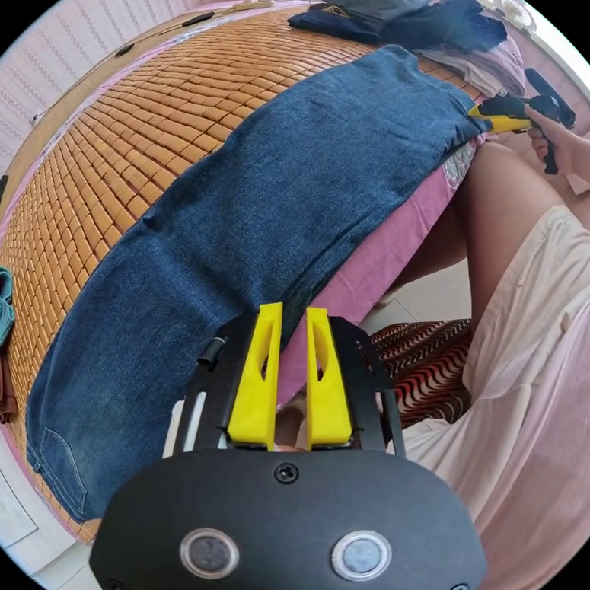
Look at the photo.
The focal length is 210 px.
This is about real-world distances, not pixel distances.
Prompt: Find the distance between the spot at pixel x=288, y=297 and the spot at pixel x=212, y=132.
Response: 25.9 centimetres

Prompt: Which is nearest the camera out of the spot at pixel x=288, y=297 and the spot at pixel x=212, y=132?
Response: the spot at pixel x=288, y=297

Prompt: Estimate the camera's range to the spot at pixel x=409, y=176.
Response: 21.5 centimetres

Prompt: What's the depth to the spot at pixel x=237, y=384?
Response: 7.4 centimetres

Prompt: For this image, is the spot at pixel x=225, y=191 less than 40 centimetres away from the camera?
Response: yep

